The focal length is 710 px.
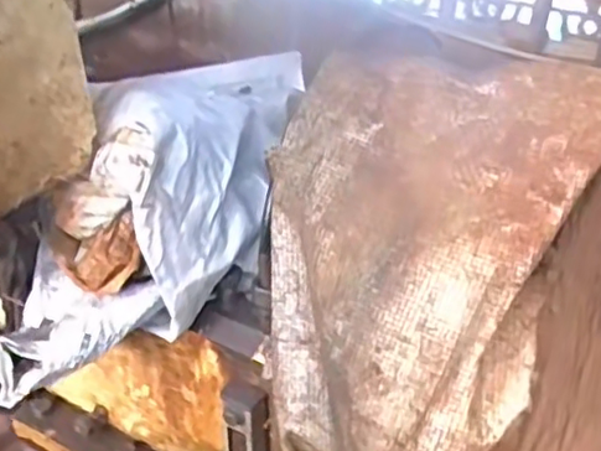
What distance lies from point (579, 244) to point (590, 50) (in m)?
2.58

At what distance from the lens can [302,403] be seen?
493 millimetres

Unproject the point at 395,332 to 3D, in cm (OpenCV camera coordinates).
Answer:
(5.4, 6.0, 40.0)

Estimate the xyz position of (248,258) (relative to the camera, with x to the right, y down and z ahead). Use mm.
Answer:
(-42, 27, 579)

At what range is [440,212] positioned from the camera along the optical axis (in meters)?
0.41

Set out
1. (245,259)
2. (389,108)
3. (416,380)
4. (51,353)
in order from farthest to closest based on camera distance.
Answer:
1. (245,259)
2. (51,353)
3. (389,108)
4. (416,380)

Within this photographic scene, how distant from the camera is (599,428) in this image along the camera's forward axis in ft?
1.23

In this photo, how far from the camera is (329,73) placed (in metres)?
0.49

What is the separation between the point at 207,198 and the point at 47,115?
12.1cm

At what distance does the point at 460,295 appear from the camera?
389 mm

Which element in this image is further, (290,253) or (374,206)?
(290,253)

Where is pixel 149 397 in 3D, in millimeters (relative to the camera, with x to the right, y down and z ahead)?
(-144, 163, 686)

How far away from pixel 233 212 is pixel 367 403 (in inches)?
8.11

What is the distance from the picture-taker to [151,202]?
1.581 ft

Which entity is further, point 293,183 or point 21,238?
point 21,238

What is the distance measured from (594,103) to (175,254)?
0.29 metres

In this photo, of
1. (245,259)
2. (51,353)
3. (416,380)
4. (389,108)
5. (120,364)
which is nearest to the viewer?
(416,380)

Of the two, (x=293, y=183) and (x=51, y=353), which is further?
(x=51, y=353)

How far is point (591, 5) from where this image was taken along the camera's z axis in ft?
8.72

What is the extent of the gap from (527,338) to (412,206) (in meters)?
0.10

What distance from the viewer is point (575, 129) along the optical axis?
0.40 meters

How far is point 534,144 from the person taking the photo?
0.41 meters

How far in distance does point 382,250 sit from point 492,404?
0.342ft
